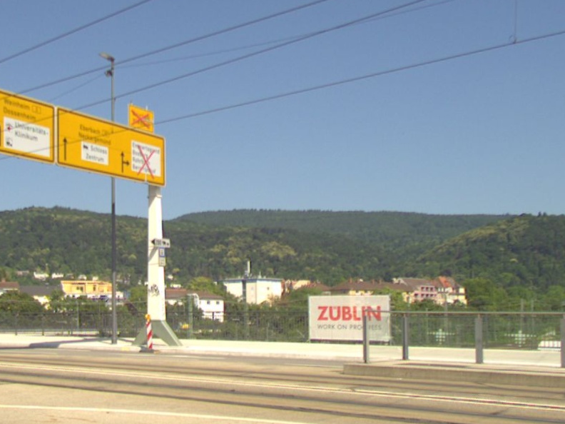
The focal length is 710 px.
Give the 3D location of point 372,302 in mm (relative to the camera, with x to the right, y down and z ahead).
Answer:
(3412, 3435, 28759)

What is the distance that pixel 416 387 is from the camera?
11.6 metres

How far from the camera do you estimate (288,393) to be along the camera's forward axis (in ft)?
33.4

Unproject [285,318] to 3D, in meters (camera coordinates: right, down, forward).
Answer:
(0.13, 4.34, 30.44)

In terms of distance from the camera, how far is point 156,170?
2879 centimetres

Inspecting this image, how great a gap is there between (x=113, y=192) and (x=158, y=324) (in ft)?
20.3

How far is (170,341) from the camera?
27783mm

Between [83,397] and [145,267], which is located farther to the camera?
[145,267]

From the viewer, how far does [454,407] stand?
9.20 metres

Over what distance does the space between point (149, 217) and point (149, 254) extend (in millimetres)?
1478

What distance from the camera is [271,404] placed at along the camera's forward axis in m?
9.41

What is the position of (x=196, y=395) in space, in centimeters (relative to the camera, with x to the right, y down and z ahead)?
(-122, 255, 1002)

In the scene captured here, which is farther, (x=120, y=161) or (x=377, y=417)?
(x=120, y=161)

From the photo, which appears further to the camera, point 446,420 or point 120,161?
point 120,161

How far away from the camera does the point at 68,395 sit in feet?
31.8

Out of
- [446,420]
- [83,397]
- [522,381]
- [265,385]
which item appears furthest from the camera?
[522,381]

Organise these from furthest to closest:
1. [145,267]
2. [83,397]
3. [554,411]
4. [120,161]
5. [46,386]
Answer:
1. [145,267]
2. [120,161]
3. [46,386]
4. [83,397]
5. [554,411]

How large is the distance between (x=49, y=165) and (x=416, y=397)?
56.4 ft

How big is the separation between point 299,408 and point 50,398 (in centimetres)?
343

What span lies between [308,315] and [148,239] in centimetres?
728

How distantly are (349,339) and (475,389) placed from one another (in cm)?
1761

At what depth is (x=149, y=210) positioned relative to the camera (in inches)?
1141

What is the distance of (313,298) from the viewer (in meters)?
29.8
